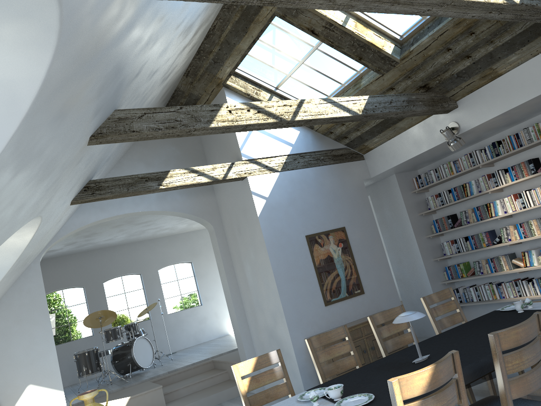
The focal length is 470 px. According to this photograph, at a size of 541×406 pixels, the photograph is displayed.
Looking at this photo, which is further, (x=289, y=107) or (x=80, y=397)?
(x=80, y=397)

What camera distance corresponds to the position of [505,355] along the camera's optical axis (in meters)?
2.56

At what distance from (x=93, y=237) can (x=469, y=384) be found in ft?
28.5

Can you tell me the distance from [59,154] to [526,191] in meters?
5.85

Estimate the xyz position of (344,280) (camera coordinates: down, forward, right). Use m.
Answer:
(1.15, 6.94, 1.10)

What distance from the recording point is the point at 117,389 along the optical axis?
7984 mm

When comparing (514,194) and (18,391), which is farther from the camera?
(514,194)

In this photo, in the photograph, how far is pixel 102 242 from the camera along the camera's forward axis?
1093 centimetres

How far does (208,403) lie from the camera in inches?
280

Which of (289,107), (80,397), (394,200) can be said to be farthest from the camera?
(394,200)

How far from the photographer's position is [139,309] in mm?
11827

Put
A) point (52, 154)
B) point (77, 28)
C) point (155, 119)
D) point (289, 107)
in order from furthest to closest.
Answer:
point (289, 107) > point (155, 119) > point (52, 154) > point (77, 28)

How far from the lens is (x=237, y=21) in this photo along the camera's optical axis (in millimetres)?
5643

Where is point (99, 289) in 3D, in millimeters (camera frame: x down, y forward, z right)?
(2121, 11432, -4170)

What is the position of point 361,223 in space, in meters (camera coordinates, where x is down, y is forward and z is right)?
(0.32, 7.37, 1.43)

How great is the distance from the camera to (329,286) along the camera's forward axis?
6.80m

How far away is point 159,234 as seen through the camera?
1203 cm

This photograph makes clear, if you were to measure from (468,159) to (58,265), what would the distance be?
9.28m

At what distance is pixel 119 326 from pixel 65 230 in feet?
11.0

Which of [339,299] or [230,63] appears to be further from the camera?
[339,299]

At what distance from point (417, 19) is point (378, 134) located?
203 centimetres

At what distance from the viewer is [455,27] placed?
5.02 metres

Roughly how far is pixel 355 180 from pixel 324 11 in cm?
300
